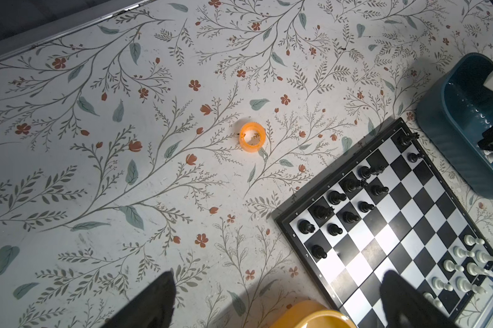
<question>Give the distance from the end effector fingertips to the black-and-silver checked chessboard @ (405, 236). [mm]</question>
<answer>317mm</answer>
<question>Sideways move to line up with the white pawn @ (451, 267), please. [mm]</question>
<answer>274mm to the right</answer>
<question>Project the fingertip-to-white pawn @ (451, 267) vector onto the approach axis: how long is it? [mm]</question>
<answer>161mm</answer>
